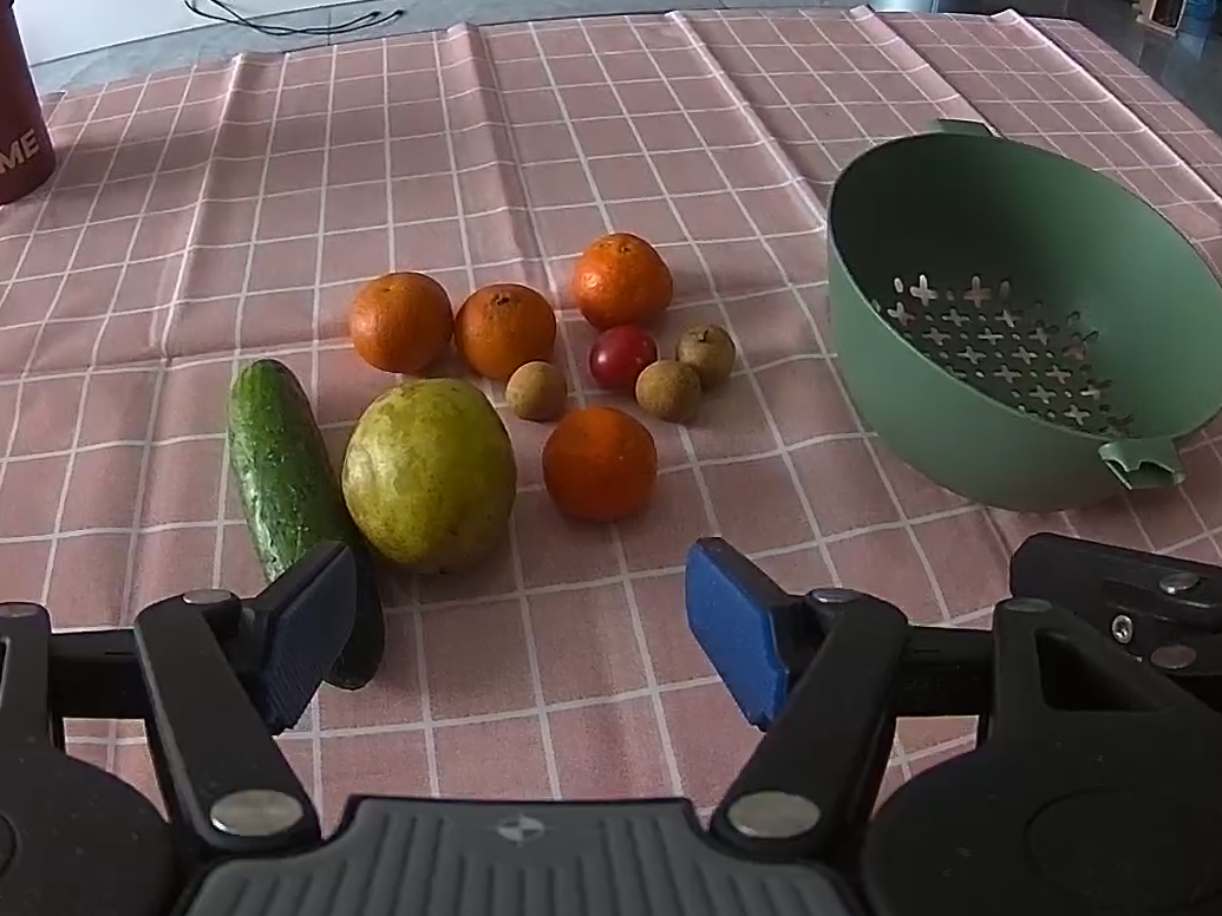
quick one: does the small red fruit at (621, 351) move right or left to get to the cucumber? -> left
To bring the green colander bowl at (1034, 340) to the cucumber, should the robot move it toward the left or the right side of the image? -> left
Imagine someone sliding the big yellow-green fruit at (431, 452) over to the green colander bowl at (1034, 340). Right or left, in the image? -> right
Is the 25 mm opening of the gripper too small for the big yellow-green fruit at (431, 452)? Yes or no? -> yes
